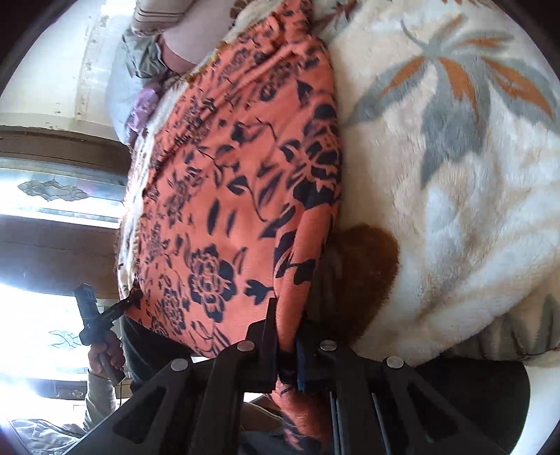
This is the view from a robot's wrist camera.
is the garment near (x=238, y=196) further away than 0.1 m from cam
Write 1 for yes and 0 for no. 1
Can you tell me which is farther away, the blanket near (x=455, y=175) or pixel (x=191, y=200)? Pixel (x=191, y=200), I'd say.
